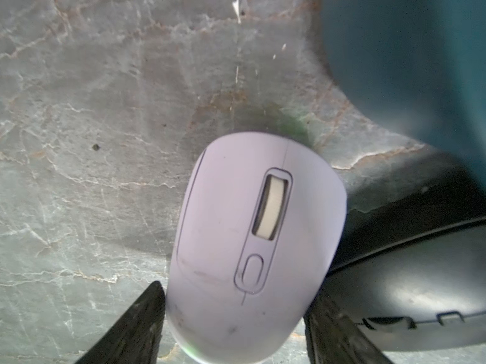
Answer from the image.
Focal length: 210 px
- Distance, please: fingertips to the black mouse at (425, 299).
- ~0.072 m.
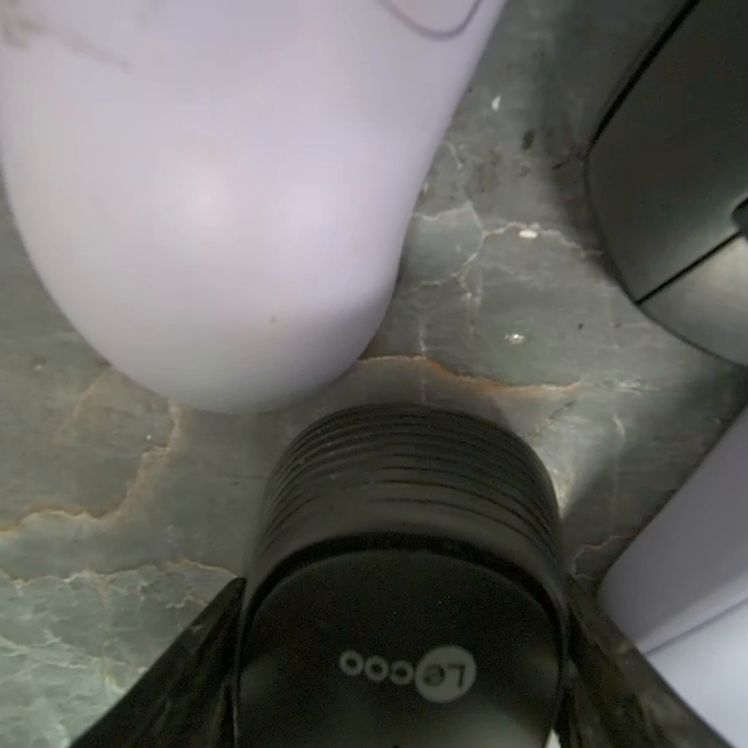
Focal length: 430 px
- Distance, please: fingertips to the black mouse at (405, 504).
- ~0.044 m.
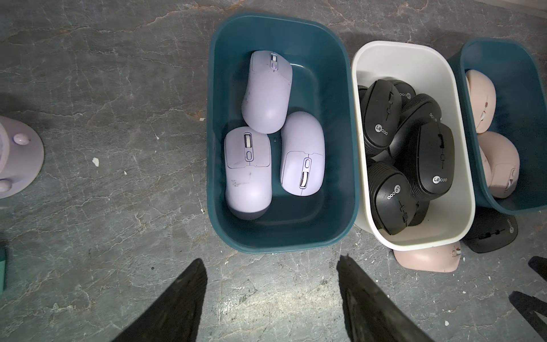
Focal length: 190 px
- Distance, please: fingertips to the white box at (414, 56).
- ~0.331 m.
